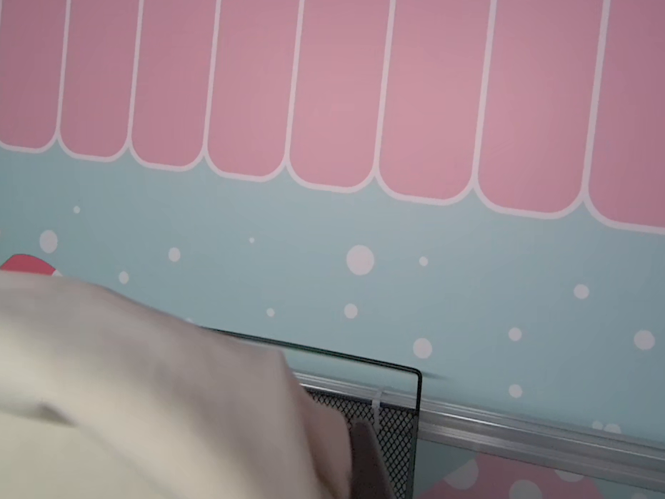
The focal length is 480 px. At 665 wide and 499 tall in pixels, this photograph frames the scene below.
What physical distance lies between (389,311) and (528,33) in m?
0.312

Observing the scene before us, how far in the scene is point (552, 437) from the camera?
0.483 m

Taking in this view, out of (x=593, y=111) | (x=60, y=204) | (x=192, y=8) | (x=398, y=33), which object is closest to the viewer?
(x=593, y=111)

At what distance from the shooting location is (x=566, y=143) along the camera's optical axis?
47.1cm

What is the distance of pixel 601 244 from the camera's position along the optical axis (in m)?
0.474

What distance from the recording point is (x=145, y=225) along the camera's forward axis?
612mm

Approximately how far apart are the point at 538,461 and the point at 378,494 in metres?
0.482

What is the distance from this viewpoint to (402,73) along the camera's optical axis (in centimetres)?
50.9

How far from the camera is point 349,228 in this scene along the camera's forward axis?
1.790 ft

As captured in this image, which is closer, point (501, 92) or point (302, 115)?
point (501, 92)

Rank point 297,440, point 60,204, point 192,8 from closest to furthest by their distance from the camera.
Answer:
point 297,440, point 192,8, point 60,204

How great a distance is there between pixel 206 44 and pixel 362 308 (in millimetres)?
347

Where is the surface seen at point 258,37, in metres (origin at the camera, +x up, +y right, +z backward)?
(0.236, -0.088, -0.548)

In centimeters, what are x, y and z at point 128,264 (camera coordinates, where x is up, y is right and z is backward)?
(-1.3, -26.0, -62.4)

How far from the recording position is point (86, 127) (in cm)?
61.1

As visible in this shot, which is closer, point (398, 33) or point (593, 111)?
point (593, 111)

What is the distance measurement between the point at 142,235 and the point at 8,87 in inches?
10.35

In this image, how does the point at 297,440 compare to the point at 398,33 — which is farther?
the point at 398,33

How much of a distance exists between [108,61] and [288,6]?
0.804ft

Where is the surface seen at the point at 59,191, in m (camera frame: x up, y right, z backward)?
(0.074, -0.356, -0.630)

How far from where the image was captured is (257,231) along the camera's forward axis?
22.68 inches

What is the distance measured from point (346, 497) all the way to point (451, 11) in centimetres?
50.7

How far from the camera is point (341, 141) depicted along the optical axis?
537mm
